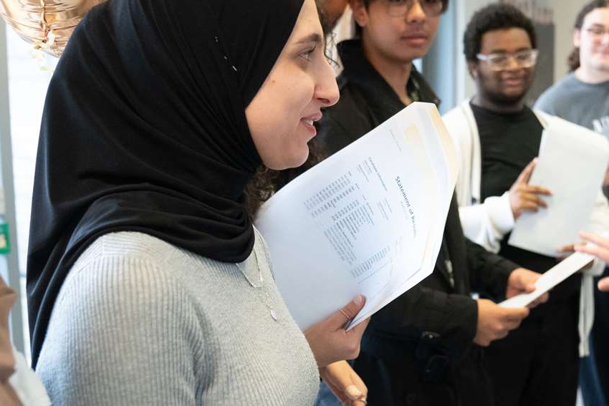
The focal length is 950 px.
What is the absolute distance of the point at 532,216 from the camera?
8.86 feet

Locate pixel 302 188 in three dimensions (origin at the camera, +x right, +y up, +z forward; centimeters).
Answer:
(0, 2, 138)

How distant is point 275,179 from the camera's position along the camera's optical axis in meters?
1.68

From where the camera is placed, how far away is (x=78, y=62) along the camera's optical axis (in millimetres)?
1096

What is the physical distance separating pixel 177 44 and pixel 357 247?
43 cm

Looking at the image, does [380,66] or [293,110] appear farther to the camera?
[380,66]

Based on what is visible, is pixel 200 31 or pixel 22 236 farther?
pixel 22 236

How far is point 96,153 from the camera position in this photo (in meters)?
1.04

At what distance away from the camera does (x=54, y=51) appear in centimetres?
165

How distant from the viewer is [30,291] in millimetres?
1083

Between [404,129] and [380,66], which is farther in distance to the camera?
[380,66]

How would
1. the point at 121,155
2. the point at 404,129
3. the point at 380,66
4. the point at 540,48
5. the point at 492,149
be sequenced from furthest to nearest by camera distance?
1. the point at 540,48
2. the point at 492,149
3. the point at 380,66
4. the point at 404,129
5. the point at 121,155

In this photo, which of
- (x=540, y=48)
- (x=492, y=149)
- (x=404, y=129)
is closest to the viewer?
(x=404, y=129)

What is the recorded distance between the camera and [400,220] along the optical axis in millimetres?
1336

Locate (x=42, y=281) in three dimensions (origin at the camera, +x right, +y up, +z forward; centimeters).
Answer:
(-28, -8, 104)

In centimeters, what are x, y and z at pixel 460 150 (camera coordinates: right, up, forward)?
(46, 16, 280)

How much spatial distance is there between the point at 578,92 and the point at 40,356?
285 cm

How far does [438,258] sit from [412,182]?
0.69 m

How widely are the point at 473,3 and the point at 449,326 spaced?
15.1 ft

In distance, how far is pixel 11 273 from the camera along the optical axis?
316 centimetres

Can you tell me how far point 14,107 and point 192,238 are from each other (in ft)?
7.77

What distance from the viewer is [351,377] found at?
1.56 m

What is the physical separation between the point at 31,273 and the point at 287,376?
0.30 m
